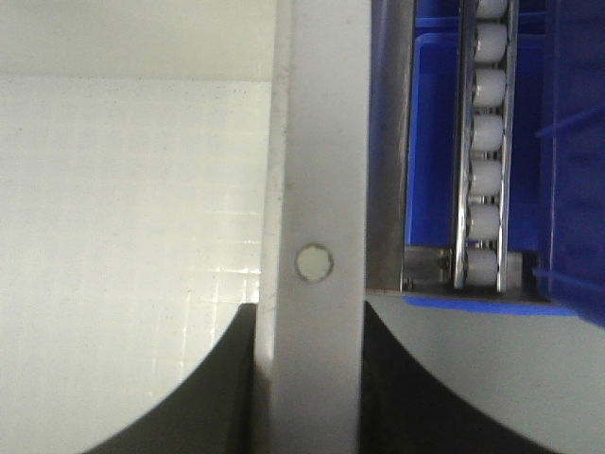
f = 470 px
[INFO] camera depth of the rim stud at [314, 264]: 7.9cm
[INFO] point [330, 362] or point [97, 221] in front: point [330, 362]
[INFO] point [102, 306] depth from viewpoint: 30.4cm
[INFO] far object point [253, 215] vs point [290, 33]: point [253, 215]
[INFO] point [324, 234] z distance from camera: 7.9cm
